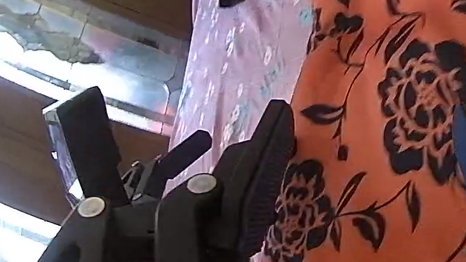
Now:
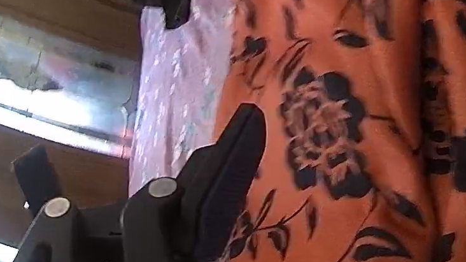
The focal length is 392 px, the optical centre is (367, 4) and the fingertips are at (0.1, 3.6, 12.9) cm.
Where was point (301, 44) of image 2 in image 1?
[409, 19]
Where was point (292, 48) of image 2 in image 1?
[398, 23]
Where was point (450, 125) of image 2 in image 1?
out of view
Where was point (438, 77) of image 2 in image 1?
out of view
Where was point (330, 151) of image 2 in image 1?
[437, 131]
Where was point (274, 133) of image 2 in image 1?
[373, 112]
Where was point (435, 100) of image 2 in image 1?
out of view
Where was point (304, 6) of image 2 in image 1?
out of view
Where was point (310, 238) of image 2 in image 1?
[414, 228]
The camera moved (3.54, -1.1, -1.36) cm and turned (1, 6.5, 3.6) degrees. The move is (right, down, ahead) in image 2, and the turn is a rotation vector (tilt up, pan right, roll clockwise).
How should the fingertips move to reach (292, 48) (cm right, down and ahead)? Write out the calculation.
Match in image 1: (398, 23)
Lens distortion: small
Without the rotation = (398, 23) rotated by (-1, -6.5, -3.6) degrees = (355, 29)
Shift in x = 355 − 292 = 63 px
Pixels from centre = 355 − 367 = -12 px
Depth = (focal length × move right − pixels from centre × move ahead) / shift = (392 × 3.54 − (-12) × (-1.36)) / 63 = (1387.68 − 16.32) / 63 = 1371.36 / 63 = 21.8 cm
Right of the camera = (x − centre x) × depth / focal length = (292 − 367) × 21.8 / 392 = -4.2 cm
Down from the camera = (y − centre y) × depth / focal length = (48 − 4) × 21.8 / 392 = 2.4 cm
From the fingertips = (right, down, depth) − fingertips = (-4.2, 2.4, 21.8) − (0.1, 3.6, 12.9) = (-4.3, -1.2, 8.9) cm
Between the fingers? no
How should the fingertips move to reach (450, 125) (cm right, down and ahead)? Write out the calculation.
Match in image 1: out of view, so can't triangulate
Depth ≈ 14.1 cm
Right of the camera ≈ 3.1 cm
Down from the camera ≈ 4.6 cm
From the fingertips = (right, down, depth) − fingertips = (3.1, 4.6, 14.1) − (0.1, 3.6, 12.9) = (3.0, 1.0, 1.2) cm
Between the fingers? maybe
